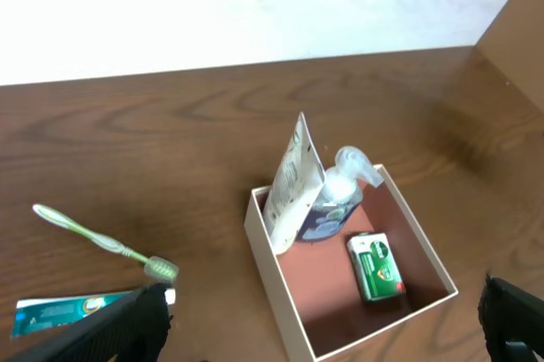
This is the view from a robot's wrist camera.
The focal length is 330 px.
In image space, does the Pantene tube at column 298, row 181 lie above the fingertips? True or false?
True
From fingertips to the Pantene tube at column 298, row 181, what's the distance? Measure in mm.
About 205mm
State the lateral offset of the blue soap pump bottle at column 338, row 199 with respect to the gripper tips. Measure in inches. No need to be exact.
1in right
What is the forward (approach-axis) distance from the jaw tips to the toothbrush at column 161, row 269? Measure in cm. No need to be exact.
About 21cm
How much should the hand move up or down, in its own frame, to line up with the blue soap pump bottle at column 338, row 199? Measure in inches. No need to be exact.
4in down
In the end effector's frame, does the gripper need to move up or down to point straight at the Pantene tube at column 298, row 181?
Down
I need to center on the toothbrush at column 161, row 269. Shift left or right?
Left
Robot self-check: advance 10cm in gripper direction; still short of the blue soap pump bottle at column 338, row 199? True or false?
True
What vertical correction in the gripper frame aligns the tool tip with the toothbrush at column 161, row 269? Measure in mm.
178mm down
